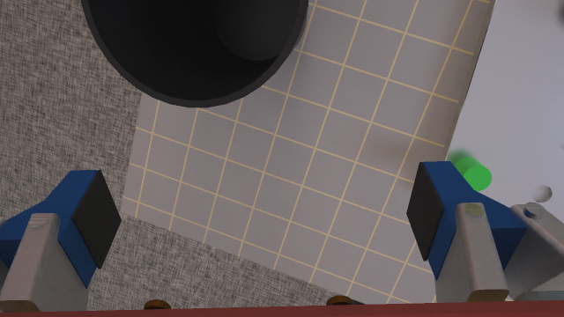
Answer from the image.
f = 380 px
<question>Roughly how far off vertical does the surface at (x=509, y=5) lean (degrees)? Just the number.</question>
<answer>90</answer>
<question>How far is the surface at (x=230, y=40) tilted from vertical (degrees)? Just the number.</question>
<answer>90</answer>
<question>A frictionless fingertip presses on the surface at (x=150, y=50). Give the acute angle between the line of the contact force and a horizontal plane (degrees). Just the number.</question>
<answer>7</answer>
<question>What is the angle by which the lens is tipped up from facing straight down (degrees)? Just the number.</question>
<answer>18</answer>
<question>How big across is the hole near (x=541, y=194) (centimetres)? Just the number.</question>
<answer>1.1</answer>
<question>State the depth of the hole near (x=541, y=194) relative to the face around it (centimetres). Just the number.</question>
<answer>0.3</answer>
